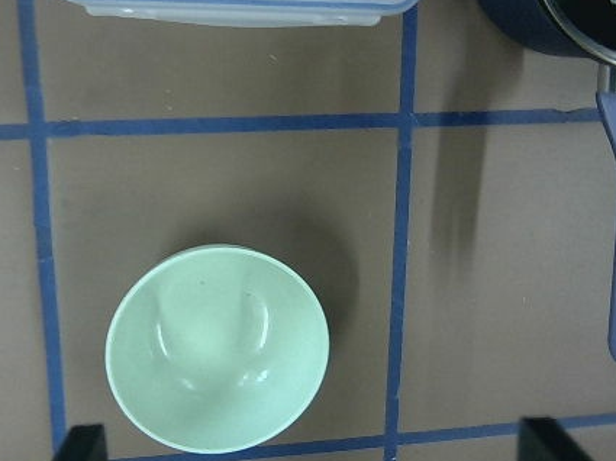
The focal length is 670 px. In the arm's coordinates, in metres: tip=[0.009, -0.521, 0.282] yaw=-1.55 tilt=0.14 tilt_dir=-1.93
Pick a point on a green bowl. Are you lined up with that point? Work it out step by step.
Green bowl: pixel (218, 338)
Where the gripper would land: (219, 211)
Offset right in the picture ≈ -0.005 m
Offset up in the picture ≈ -0.088 m
Picture right, in the arm's axes = (cos(yaw), sin(yaw)) = (cos(-1.55), sin(-1.55)) = (0.021, -1.000)
Picture up, in the arm's axes = (-sin(yaw), cos(yaw)) = (1.000, 0.021)
Move = offset right · picture right + offset up · picture up = -0.005 · (0.021, -1.000) + (-0.088) · (1.000, 0.021) = (-0.088, 0.003) m
Goal = tip + move = (0.009, -0.521) + (-0.088, 0.003) = (-0.079, -0.518) m
Length of the move = √((-0.088)² + 0.003²) = 0.088 m
Lined up (within 0.02 m)? 0.088 ≥ 0.02, so no
